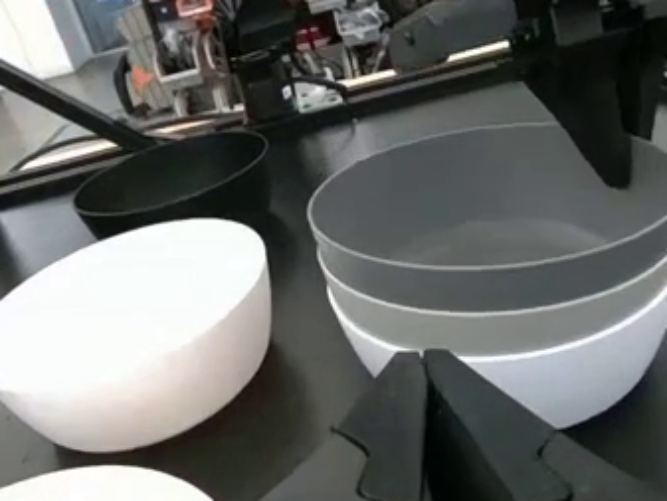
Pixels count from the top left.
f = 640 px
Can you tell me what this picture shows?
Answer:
A robot gripper's view of a black tabletop with white, black and grey bowls, some of them nested together, and a cluttered area in the background.
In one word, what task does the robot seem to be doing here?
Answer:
Stacking
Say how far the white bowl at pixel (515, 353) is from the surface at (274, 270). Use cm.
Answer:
24.7 centimetres
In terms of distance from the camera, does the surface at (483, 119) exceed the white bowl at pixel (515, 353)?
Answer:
yep
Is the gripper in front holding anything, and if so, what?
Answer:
Nothing, its jaws look closed and empty
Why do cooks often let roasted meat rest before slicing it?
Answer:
Resting helps the meat hold on to more of its juices when it's cut.
